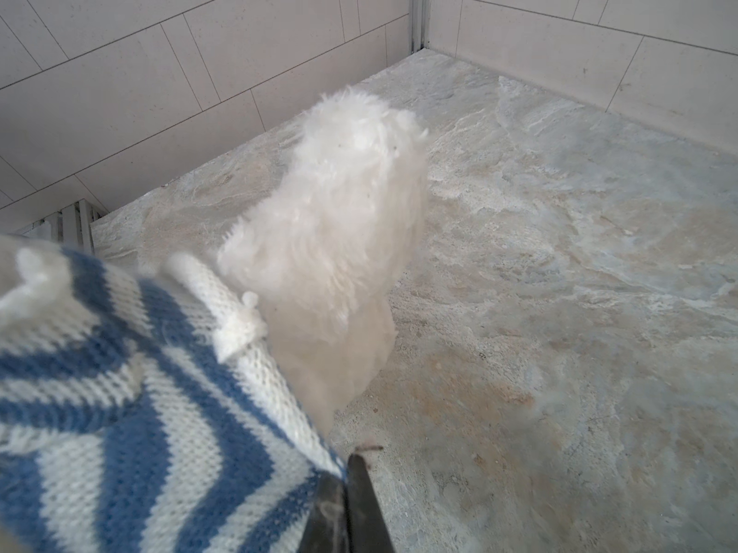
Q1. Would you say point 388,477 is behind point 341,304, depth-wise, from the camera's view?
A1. yes

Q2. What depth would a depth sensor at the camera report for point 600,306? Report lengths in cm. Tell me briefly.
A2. 31 cm.

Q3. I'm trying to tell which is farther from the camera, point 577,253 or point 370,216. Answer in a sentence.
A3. Point 577,253 is deeper.

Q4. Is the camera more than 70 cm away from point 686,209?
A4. no

